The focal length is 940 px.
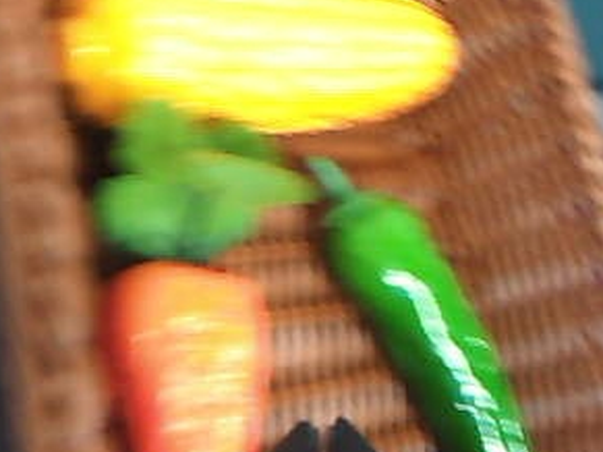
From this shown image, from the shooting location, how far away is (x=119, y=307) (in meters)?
0.23

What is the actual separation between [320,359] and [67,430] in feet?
0.36

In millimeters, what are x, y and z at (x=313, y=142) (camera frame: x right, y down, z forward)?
(4, -28, 316)

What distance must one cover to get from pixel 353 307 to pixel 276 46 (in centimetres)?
8.9

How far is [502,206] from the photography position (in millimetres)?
323

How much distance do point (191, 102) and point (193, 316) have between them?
0.06 m

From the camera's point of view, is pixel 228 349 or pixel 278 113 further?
pixel 278 113

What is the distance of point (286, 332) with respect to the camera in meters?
0.29

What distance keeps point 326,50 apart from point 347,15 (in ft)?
0.05

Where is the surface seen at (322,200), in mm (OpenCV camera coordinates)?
(7, -8, 297)

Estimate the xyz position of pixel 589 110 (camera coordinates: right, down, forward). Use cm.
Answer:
(9.6, -3.9, 31.1)

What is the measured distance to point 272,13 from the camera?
26.2 centimetres

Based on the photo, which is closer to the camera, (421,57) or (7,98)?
(7,98)

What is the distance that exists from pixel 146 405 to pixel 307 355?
0.07 m

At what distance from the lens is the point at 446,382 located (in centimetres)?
28.7

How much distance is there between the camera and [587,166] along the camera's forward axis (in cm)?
30.6

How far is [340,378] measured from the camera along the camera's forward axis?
0.30 meters

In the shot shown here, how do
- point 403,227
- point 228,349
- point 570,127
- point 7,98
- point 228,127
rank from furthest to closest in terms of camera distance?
1. point 570,127
2. point 403,227
3. point 228,127
4. point 228,349
5. point 7,98

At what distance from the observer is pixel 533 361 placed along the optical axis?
0.31 meters

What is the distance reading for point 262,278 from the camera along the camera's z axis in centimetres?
29.2

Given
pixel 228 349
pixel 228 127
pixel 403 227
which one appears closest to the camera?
pixel 228 349

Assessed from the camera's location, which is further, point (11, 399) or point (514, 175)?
point (514, 175)

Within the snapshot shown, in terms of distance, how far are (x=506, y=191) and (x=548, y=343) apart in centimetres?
5.3
